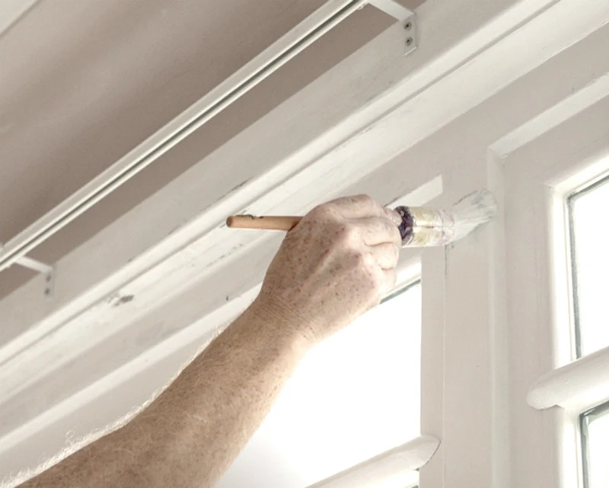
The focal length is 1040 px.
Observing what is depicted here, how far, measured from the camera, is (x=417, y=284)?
1.32 metres

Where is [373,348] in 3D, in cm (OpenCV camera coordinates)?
(9, 14, 138)

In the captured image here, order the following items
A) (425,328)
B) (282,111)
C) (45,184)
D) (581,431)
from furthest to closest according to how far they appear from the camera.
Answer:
(45,184) → (282,111) → (425,328) → (581,431)

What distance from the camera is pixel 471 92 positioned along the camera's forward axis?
1.28 meters

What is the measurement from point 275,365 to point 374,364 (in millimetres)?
408

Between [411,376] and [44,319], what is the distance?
0.72 m

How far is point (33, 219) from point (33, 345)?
253 millimetres

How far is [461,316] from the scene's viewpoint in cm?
114

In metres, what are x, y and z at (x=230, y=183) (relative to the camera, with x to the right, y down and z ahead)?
(-0.11, -0.09, 1.52)

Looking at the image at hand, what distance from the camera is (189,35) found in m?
1.56

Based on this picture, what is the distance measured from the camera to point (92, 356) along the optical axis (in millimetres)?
1759

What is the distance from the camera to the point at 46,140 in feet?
5.80

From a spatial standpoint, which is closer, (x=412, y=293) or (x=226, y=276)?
(x=412, y=293)

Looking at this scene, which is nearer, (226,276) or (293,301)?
(293,301)

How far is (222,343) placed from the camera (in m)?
1.02

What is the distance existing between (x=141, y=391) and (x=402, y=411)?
1.60 feet

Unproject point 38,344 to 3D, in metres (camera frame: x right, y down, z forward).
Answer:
(-0.46, 0.17, 1.80)

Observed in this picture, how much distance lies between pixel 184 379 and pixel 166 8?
2.36 ft

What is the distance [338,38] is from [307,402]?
0.52m

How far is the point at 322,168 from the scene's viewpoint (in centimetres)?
143

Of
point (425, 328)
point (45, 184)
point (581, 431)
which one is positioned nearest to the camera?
point (581, 431)

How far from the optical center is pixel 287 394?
1.44 meters

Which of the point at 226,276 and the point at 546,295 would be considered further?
the point at 226,276
